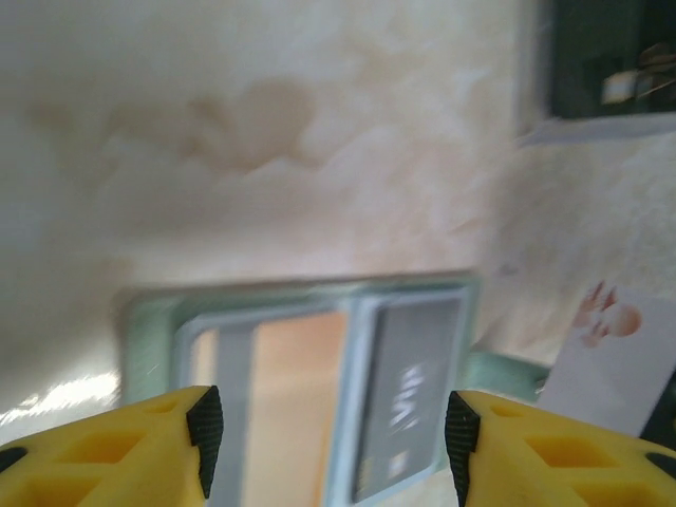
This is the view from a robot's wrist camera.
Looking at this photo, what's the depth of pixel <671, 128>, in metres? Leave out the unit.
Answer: 0.183
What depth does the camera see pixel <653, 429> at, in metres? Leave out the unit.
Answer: 0.148
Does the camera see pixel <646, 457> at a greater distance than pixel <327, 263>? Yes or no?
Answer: no
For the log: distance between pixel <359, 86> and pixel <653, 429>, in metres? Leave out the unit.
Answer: 0.161
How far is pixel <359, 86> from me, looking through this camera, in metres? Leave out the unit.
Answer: 0.141
